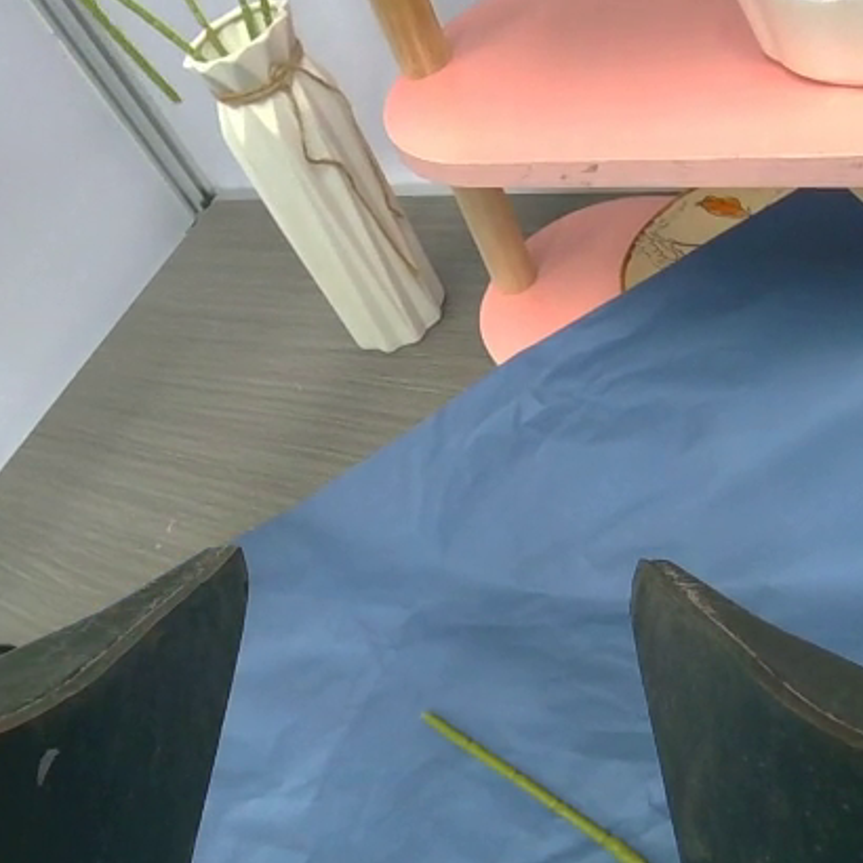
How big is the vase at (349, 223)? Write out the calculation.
Actual span ≈ 24.4 cm
Edge pixels: (223, 16), (419, 337)
Apparent span = sqrt((419 - 223)^2 + (337 - 16)^2) = 376 px
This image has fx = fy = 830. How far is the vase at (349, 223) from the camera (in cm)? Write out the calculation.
Distance = focal length * actual span / apparent span = 830 * 24.4 / 376 = 53.9 cm
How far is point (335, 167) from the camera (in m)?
0.516
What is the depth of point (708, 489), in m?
0.430
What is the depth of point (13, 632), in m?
0.614
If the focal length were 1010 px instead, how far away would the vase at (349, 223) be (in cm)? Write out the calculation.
Distance = focal length * actual span / apparent span = 1010 * 24.4 / 376 = 65.5 cm
